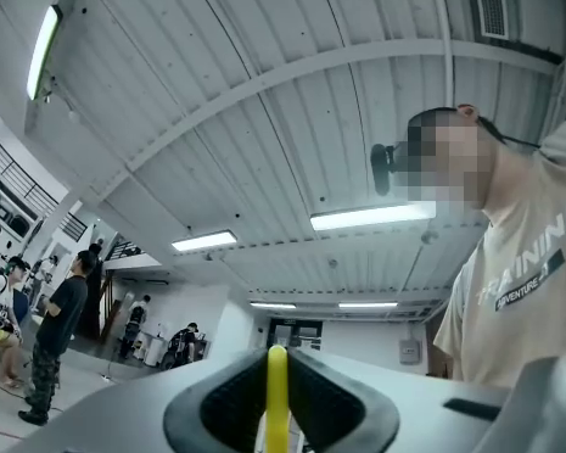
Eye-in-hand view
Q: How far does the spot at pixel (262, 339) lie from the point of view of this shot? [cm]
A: I'd say 507.3cm.
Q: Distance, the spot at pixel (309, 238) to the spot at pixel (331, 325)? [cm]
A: Straight line: 388.0cm.
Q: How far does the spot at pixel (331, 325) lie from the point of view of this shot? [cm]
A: 502.6cm or so.
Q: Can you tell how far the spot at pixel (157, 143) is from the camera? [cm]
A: That's 159.6cm.
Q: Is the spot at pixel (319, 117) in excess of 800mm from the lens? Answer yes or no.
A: yes
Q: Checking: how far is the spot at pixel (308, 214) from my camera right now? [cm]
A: It's 231.0cm away.
